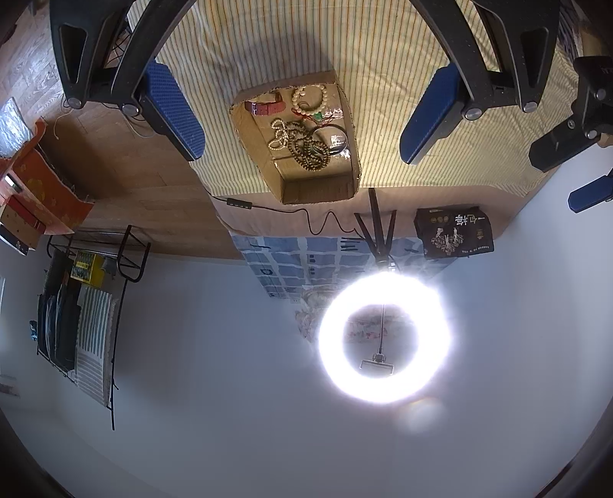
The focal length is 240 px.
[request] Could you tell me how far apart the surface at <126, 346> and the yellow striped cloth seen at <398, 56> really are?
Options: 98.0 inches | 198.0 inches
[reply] 98.0 inches
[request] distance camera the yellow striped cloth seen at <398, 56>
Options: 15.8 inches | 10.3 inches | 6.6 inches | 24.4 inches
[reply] 10.3 inches
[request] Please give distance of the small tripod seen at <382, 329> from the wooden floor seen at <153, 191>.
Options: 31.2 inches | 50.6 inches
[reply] 50.6 inches
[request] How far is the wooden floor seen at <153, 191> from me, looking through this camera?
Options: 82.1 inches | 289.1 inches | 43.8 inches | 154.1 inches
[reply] 43.8 inches
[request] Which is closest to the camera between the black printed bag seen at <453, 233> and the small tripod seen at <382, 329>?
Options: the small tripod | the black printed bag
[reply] the small tripod
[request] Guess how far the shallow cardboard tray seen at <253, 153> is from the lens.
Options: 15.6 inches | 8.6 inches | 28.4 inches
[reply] 15.6 inches
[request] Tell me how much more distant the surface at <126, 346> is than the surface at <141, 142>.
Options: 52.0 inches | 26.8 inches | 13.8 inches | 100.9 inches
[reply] 26.8 inches
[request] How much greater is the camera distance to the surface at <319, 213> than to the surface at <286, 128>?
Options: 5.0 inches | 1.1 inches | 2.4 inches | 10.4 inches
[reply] 10.4 inches
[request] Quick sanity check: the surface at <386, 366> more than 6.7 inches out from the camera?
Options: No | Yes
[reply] Yes
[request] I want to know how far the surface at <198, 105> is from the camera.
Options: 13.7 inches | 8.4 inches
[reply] 13.7 inches
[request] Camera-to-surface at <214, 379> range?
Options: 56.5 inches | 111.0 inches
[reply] 56.5 inches
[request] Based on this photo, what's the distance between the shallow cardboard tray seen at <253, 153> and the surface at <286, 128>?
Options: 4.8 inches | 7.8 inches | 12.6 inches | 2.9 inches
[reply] 2.9 inches
